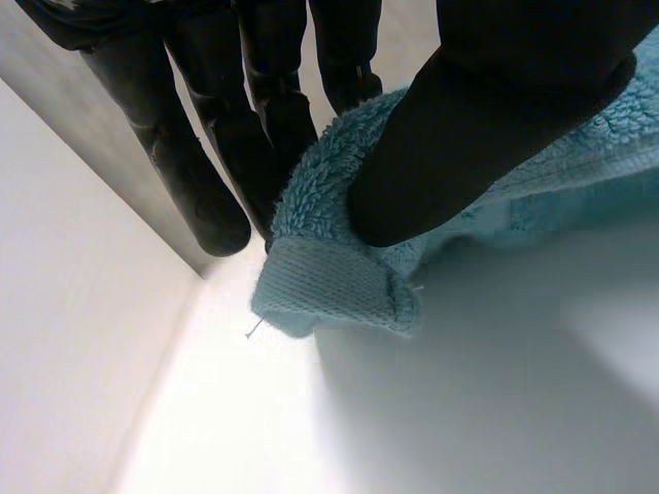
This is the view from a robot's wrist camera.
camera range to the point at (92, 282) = 16.2 inches
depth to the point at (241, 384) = 11.2 inches
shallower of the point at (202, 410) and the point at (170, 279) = The point at (202, 410)
